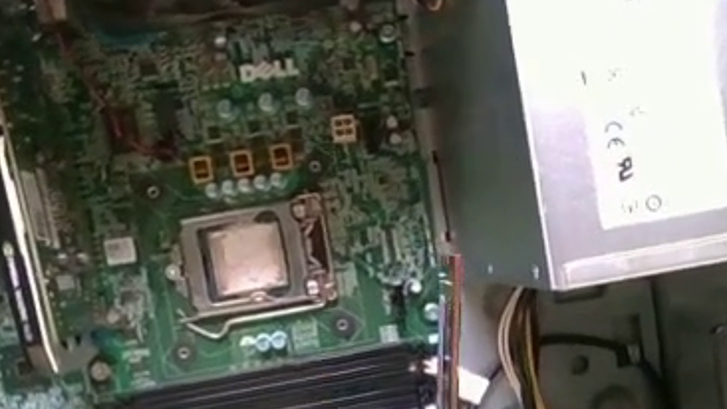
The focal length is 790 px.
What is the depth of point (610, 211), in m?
0.236
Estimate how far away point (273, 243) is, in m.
0.364
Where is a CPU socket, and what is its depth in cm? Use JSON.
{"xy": [255, 261], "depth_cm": 36.3}
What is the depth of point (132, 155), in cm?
36.0
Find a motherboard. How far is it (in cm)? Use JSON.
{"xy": [161, 233], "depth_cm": 36.3}
